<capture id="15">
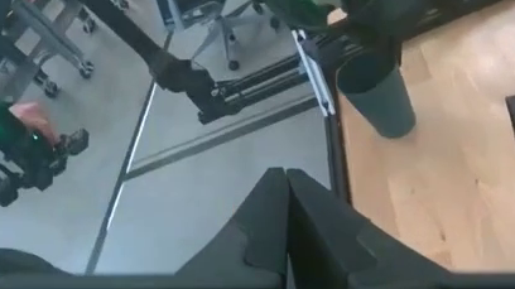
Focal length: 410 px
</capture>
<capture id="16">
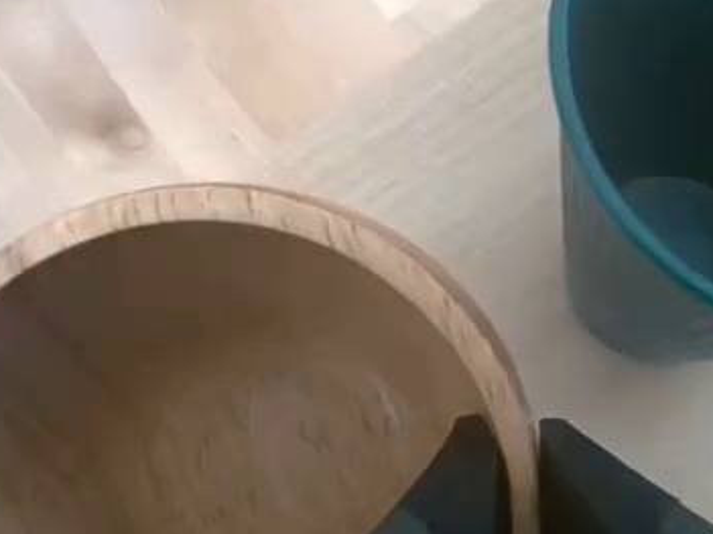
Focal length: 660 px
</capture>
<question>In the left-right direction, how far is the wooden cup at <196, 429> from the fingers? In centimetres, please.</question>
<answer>6.4 left</answer>
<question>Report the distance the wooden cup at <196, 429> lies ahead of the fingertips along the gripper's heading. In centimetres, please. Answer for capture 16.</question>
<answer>2.6</answer>
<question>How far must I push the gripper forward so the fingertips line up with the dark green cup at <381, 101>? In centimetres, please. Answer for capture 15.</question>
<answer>38.7</answer>
